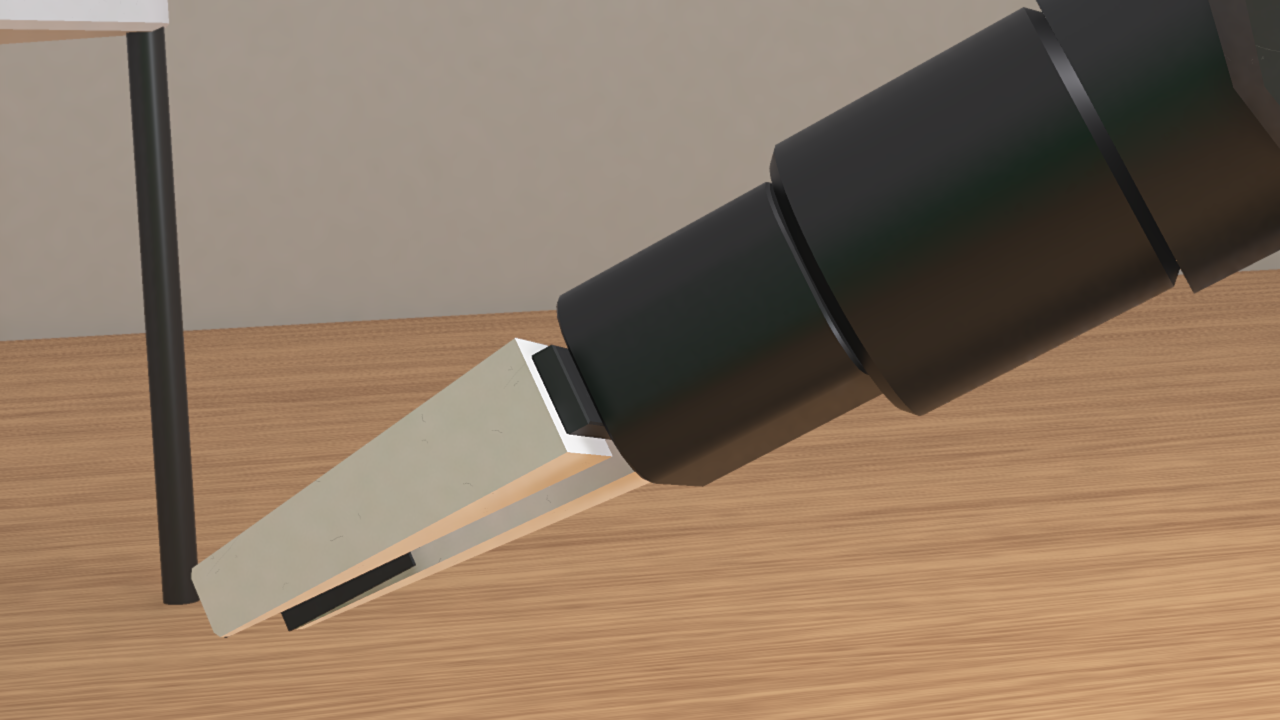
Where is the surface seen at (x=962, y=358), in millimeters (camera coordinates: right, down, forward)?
(69, 0, 451)

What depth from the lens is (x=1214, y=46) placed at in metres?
0.42

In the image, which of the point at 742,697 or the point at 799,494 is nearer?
the point at 742,697

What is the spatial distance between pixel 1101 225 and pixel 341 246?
11.076ft

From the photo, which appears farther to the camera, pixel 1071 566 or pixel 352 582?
pixel 1071 566

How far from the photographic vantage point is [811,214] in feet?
1.47

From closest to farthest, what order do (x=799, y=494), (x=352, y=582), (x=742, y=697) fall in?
(x=352, y=582) → (x=742, y=697) → (x=799, y=494)

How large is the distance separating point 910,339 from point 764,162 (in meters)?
3.47

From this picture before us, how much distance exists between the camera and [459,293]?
3.80 m

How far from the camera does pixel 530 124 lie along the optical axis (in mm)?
3793

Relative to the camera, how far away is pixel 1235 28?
406 mm

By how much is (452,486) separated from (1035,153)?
0.14m

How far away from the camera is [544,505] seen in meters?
0.51

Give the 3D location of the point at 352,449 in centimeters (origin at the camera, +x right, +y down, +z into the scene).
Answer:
(-31.6, 9.8, 230.8)

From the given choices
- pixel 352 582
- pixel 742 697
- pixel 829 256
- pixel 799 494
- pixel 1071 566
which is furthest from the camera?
pixel 799 494

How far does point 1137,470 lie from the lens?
2.01 meters

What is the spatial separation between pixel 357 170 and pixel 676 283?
3339 millimetres

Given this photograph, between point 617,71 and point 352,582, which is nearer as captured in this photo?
point 352,582

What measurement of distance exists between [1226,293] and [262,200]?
5.590 feet

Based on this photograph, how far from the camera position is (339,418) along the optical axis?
2551 mm

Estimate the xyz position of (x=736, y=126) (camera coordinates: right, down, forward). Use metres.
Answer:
(0.178, -0.430, 3.873)

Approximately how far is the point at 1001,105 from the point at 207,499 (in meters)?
1.68

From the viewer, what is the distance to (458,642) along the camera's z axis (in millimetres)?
1448
